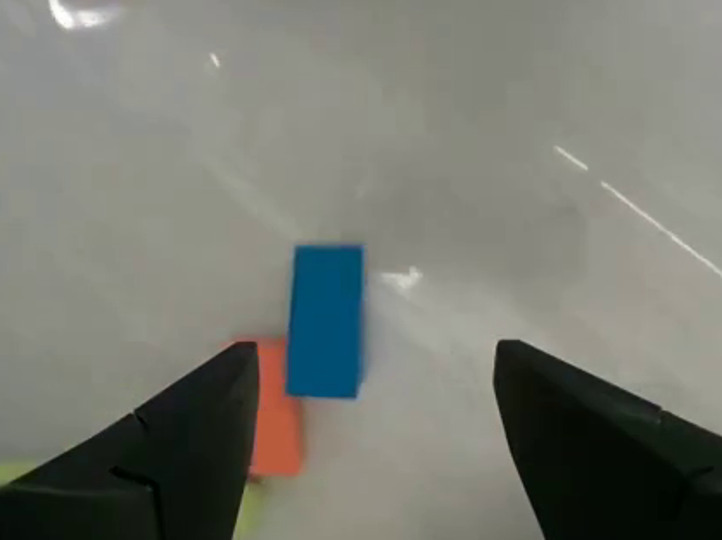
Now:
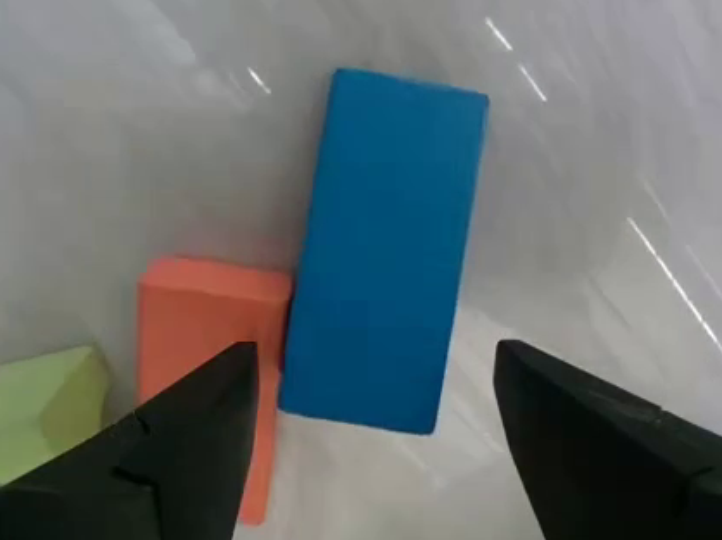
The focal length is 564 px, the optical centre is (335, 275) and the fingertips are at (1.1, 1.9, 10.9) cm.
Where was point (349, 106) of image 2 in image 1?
[303, 258]
